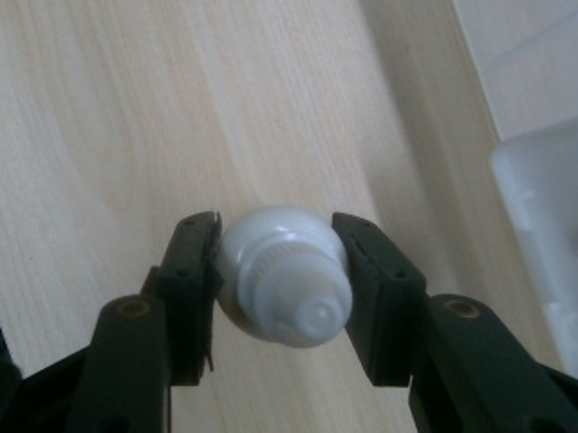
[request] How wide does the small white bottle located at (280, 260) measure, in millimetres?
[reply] 26
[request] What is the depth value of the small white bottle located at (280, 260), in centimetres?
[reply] 7.7
